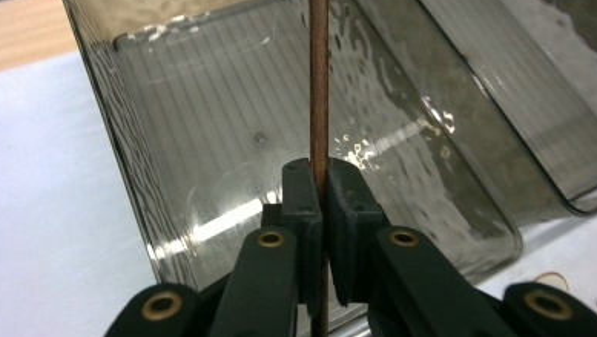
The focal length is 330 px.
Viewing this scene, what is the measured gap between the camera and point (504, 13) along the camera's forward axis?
304 mm

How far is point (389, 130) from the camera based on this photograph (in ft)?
0.719

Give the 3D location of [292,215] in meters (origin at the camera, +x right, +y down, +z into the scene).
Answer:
(-0.001, 0.011, 0.078)

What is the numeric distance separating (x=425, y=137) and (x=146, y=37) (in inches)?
8.83

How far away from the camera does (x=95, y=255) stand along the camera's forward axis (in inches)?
8.08

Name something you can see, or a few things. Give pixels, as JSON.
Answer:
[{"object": "chopstick", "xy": [318, 86]}]

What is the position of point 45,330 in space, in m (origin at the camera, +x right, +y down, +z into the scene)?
(-0.147, 0.094, 0.189)

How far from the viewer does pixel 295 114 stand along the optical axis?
0.817ft

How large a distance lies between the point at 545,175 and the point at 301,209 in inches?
5.92

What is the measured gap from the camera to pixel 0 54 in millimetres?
262

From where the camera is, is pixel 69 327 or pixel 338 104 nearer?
pixel 69 327

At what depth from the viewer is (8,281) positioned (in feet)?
0.642

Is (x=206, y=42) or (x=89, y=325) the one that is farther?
(x=206, y=42)

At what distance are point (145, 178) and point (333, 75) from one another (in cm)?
15.9

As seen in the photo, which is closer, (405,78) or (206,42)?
(405,78)

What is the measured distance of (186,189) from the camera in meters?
0.223

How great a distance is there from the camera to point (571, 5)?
0.260m

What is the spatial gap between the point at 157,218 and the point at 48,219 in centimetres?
9.5
